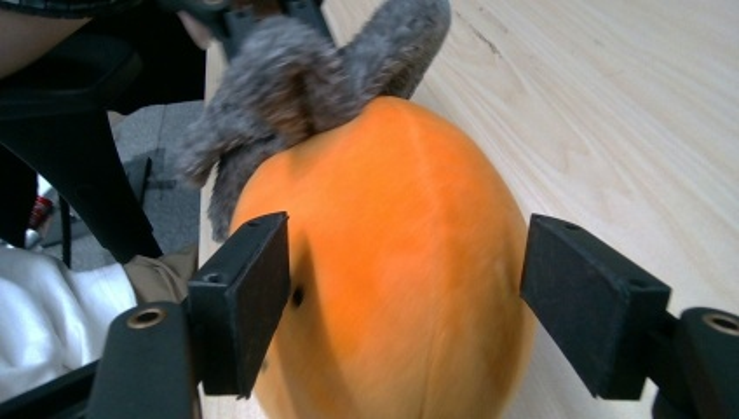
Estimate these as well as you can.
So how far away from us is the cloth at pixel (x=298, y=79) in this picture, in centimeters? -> 12.1
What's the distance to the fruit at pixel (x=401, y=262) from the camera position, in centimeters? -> 10.8
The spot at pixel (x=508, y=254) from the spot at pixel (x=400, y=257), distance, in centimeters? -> 3.0
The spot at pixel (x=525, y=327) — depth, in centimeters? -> 10.6
